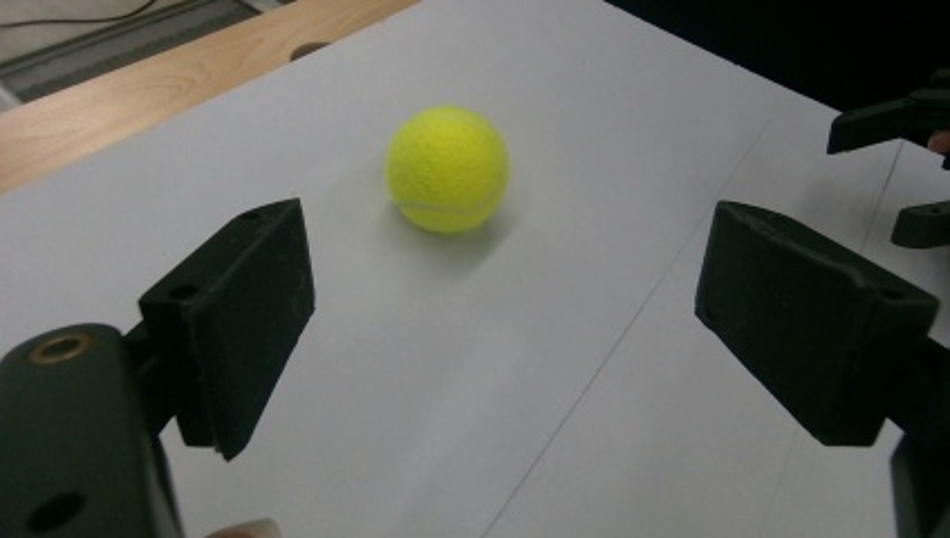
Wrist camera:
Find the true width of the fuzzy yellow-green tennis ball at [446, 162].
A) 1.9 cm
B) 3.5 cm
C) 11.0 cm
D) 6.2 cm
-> D
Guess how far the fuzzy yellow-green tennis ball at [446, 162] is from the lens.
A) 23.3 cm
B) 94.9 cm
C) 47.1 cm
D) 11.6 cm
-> A
